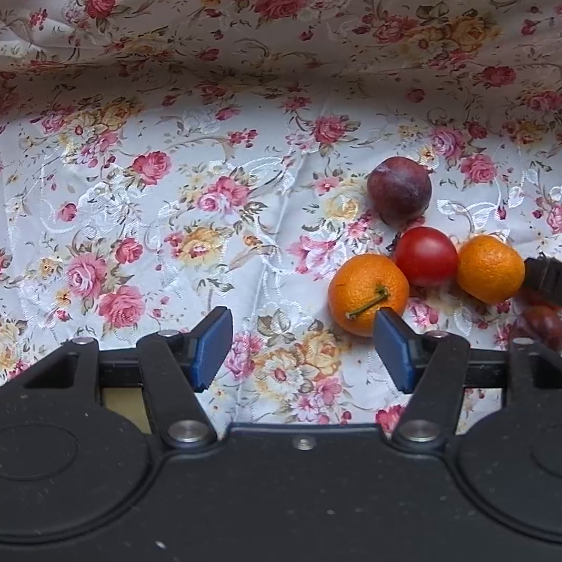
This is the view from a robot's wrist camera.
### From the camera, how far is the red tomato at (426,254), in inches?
8.2 inches

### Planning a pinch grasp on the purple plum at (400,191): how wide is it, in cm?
4.0 centimeters

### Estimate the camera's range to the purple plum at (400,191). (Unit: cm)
21.7 centimeters

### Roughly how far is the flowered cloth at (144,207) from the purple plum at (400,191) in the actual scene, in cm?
15.3 centimeters

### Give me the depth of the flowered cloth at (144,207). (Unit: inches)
9.0 inches

